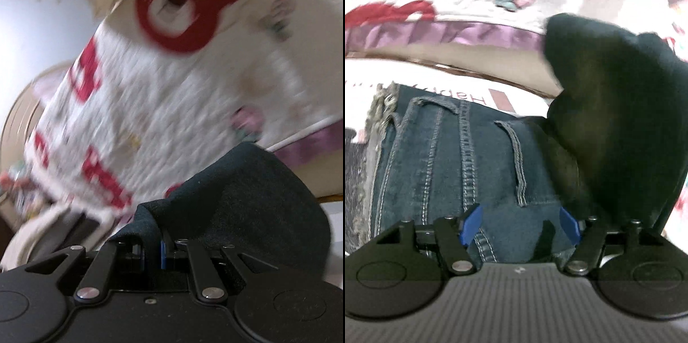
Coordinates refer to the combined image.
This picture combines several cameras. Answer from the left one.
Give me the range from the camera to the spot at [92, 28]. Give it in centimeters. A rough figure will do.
~180 centimeters
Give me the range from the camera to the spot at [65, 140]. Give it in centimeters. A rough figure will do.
~71 centimeters
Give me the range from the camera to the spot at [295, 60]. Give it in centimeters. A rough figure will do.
~25 centimeters
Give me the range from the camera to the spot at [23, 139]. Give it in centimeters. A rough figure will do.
~124 centimeters
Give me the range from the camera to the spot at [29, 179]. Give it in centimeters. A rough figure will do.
~95 centimeters
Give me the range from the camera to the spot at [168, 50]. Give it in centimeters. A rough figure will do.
~36 centimeters
